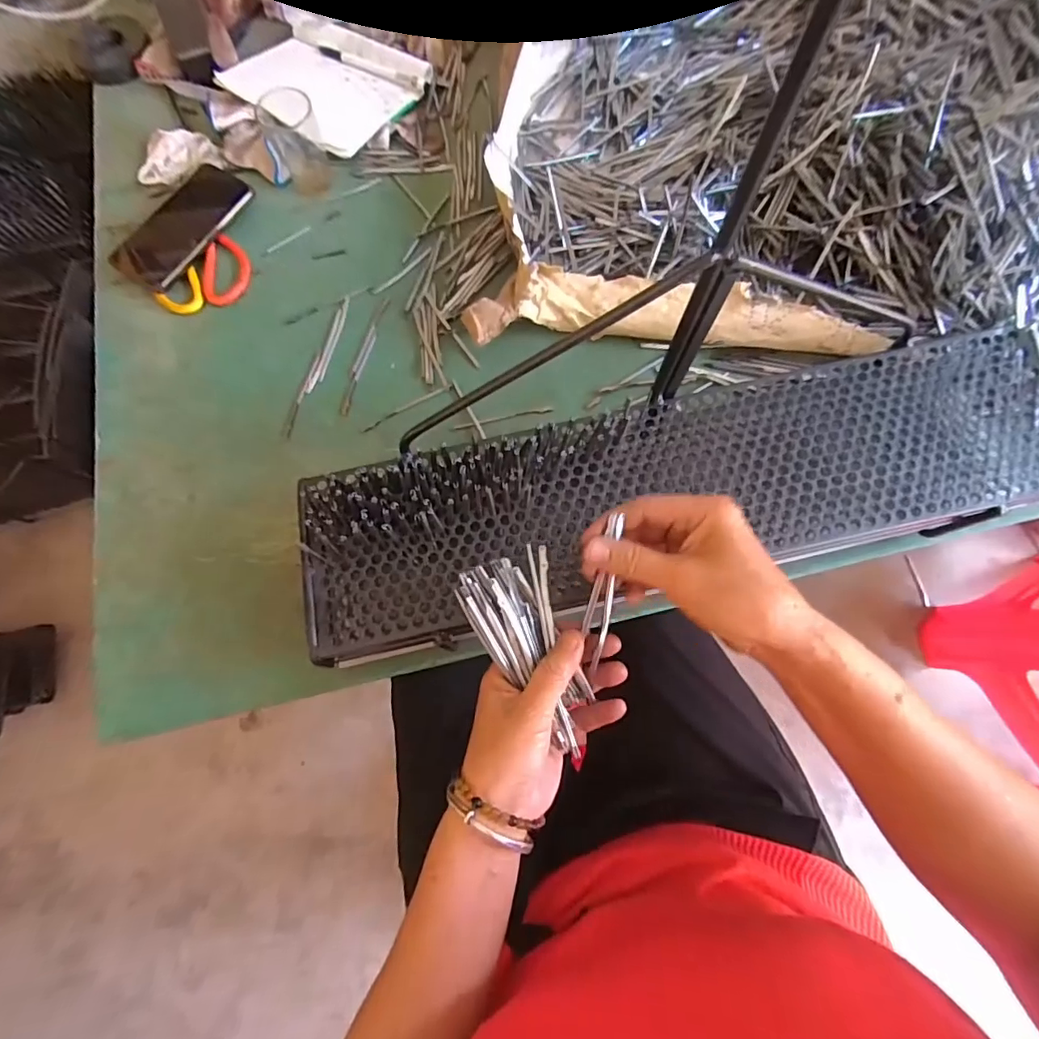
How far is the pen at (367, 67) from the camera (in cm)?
61.2
